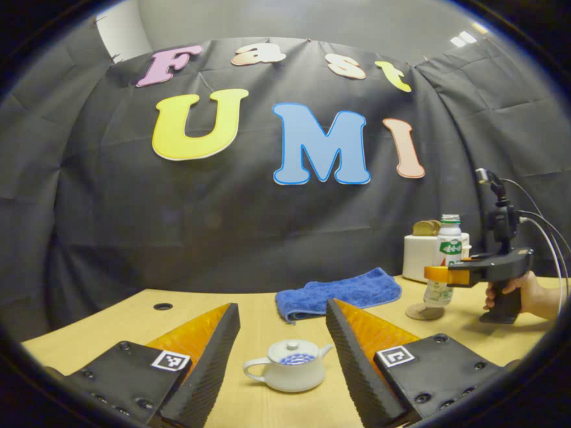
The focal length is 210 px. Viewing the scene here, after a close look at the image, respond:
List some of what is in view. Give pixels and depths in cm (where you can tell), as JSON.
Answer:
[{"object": "bottle", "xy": [447, 259], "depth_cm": 29.8}, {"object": "wooden table", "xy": [249, 412]}, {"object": "blue towel", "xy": [340, 293], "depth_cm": 50.8}, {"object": "round coaster", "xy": [424, 311], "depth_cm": 34.7}, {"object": "blue-patterned lid", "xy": [293, 352], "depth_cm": 19.9}]

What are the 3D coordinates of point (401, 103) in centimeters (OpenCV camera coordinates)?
(55.7, -59.9, 75.3)

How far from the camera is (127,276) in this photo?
0.545m

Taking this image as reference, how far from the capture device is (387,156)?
0.716 meters

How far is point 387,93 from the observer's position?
2.429ft

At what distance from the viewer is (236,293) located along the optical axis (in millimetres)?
621

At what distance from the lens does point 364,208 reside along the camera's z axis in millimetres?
692

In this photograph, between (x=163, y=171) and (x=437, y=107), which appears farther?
(x=437, y=107)

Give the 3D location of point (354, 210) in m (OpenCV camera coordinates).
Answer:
(0.232, -0.014, 0.685)

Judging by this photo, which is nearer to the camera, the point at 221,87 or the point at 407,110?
the point at 221,87

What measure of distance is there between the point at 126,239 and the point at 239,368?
22.45 inches

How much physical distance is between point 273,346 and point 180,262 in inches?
18.97

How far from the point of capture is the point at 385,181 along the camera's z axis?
0.710 metres

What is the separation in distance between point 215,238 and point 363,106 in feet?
2.605

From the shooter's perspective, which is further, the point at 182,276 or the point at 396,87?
the point at 396,87

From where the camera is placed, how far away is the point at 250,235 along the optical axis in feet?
2.057

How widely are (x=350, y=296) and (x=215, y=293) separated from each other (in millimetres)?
418

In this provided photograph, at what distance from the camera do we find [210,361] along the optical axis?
0.223ft
